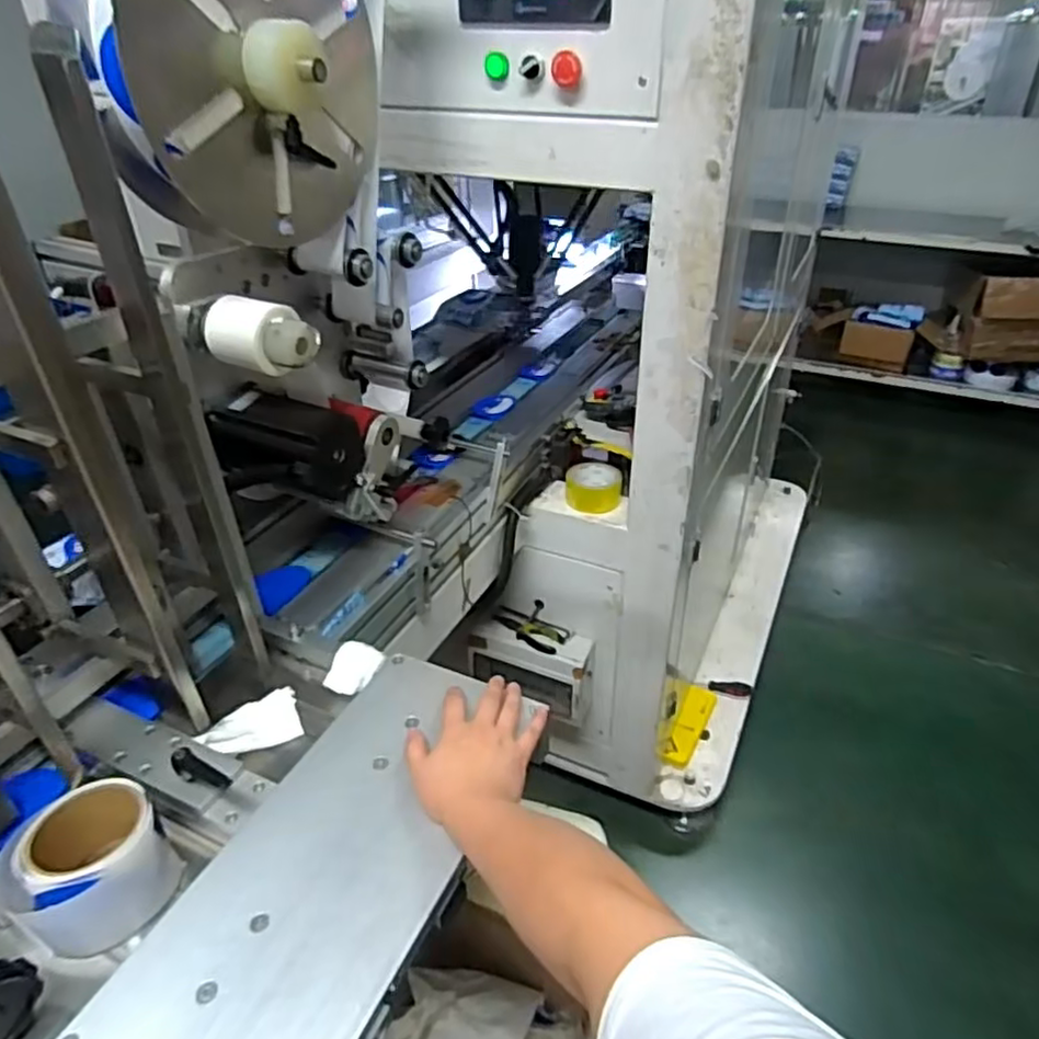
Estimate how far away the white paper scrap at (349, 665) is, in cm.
75.6
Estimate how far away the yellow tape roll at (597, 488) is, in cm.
125.6
